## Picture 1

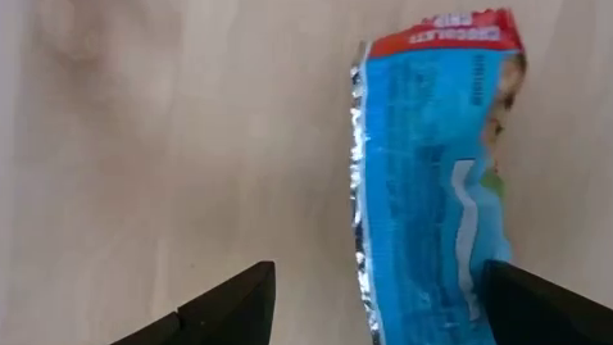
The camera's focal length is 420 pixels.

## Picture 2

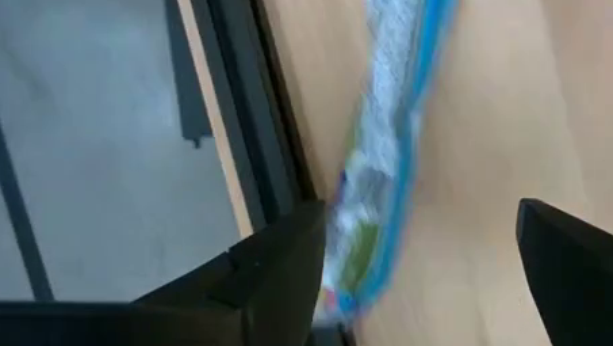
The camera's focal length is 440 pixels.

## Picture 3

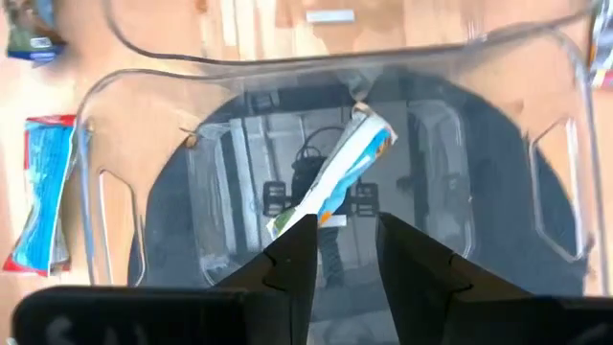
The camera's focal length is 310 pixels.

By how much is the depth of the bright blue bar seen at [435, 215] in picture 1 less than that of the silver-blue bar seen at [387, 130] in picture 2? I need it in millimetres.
51 millimetres
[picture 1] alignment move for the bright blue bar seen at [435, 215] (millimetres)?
right 13 millimetres and up 23 millimetres
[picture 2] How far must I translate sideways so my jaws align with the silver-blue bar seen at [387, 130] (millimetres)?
left 5 millimetres
